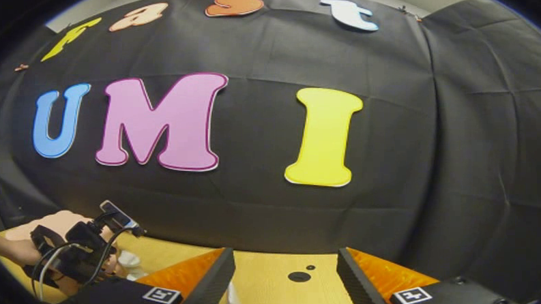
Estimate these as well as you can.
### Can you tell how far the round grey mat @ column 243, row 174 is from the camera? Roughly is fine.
I'd need a view that shows the round grey mat, and this one doesn't.

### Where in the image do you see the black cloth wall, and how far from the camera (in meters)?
column 272, row 125, 0.46 m

